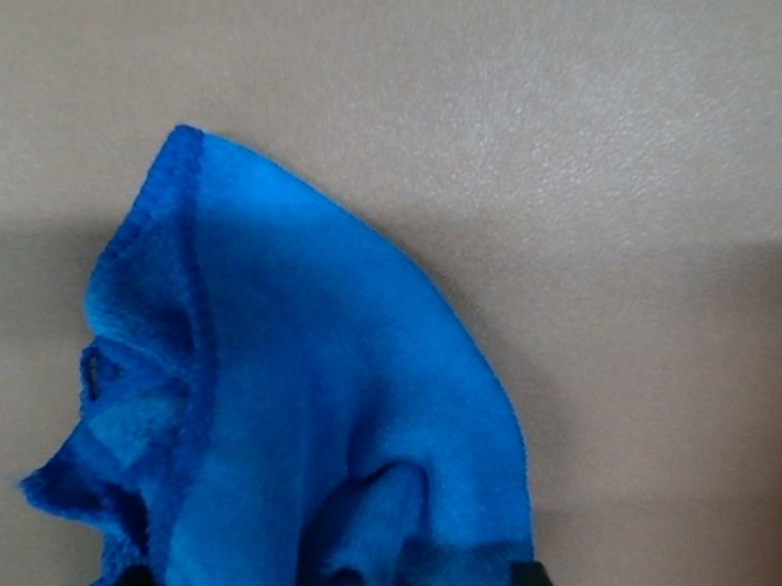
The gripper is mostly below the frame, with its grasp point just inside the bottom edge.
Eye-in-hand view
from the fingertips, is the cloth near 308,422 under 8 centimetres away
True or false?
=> True
